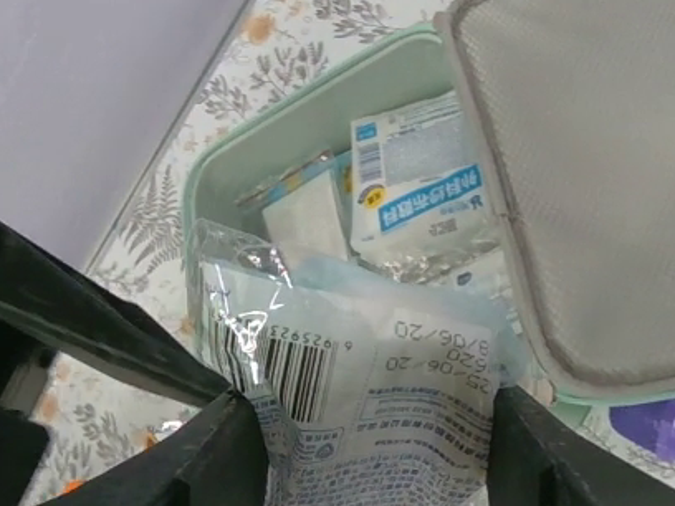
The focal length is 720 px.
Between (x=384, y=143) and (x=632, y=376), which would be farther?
(x=384, y=143)

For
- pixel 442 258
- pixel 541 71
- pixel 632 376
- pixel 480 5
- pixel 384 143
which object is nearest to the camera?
pixel 632 376

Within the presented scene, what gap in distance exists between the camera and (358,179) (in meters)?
0.49

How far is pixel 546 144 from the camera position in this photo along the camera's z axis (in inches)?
14.37

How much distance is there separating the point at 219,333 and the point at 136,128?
2.209 ft

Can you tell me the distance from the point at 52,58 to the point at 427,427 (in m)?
0.66

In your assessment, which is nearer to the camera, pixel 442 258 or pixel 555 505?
pixel 555 505

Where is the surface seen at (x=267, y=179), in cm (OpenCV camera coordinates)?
(-5.2, -5.5, 54.9)

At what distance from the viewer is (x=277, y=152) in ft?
1.73

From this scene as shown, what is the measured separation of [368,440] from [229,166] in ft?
1.40

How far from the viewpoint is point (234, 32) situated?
0.70m

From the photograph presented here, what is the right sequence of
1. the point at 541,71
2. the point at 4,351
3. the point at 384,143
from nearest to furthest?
the point at 4,351
the point at 541,71
the point at 384,143

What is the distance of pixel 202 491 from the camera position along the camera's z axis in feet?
0.30

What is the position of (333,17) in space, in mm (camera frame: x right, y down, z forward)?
(-2, -196, 612)

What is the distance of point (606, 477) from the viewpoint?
8.6 cm

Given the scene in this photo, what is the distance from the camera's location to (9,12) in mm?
645

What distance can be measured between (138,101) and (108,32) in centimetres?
7.6

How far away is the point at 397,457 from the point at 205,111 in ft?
1.95

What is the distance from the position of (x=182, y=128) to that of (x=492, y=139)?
1.284ft

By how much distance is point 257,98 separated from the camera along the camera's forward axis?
2.099 ft

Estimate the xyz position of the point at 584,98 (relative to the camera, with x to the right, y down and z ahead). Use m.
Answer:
(0.129, -0.080, 0.371)

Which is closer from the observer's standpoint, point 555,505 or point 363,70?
point 555,505

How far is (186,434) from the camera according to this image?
0.356 ft
